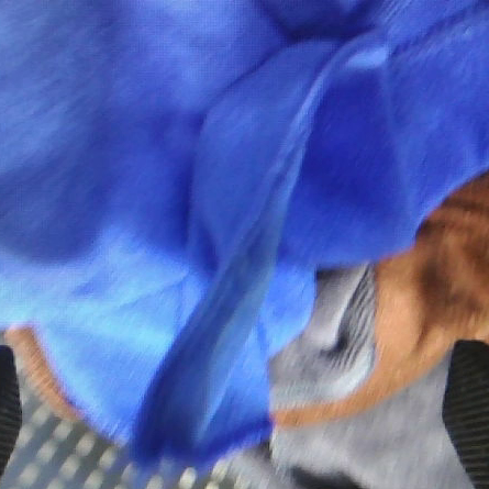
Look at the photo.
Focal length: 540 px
1. Gripper needs to go left or right to reach the brown cloth at column 481, row 275?
right
2. In this image, is the towel at column 102, row 165 less than 4 centimeters from the tips of the fingers? (yes/no)
no
3. Can you tell how far the brown cloth at column 481, row 275 is from the camera? [cm] A rough figure will do. Number only.
16
